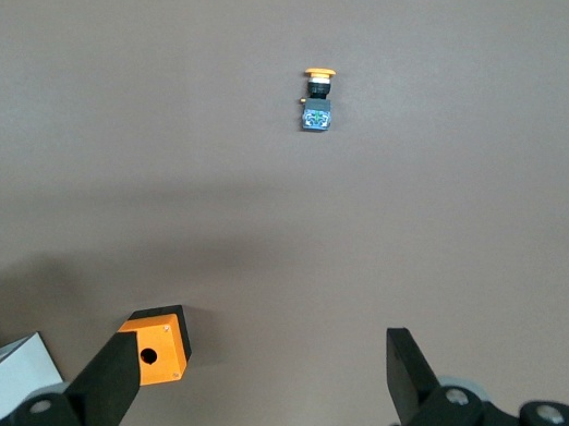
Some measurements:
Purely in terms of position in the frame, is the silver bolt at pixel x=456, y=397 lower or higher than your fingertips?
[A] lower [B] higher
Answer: A
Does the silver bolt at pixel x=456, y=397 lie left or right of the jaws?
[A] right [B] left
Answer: A
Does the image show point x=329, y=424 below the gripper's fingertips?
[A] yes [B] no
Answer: A
